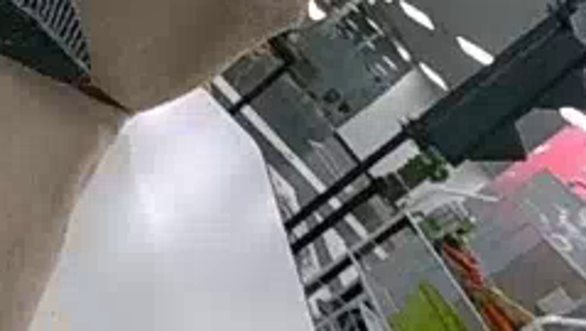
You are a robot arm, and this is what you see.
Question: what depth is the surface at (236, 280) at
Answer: Looks like 60.1 cm.

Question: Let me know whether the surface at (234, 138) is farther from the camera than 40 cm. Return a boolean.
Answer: True

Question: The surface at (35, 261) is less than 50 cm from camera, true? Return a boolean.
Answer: True

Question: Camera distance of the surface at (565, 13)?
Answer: Around 216.3 cm.

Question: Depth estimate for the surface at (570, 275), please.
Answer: It's 223.4 cm away.

